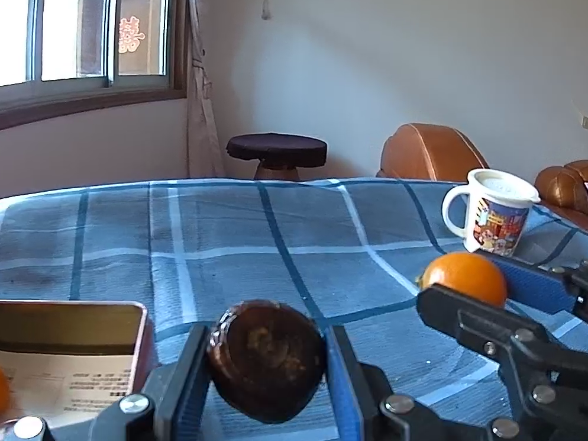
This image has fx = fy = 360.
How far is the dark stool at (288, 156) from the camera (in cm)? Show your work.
Real span ≈ 57.2 cm
Edge pixels: (229, 155), (327, 158)
Apparent span = √((327 - 229)² + (158 - 155)²) = 98 px
Depth = focal length · real span / apparent span = 360 · 57.2 / 98 = 210.1 cm
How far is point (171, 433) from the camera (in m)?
0.070
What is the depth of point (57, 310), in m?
0.209
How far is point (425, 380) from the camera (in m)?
0.222
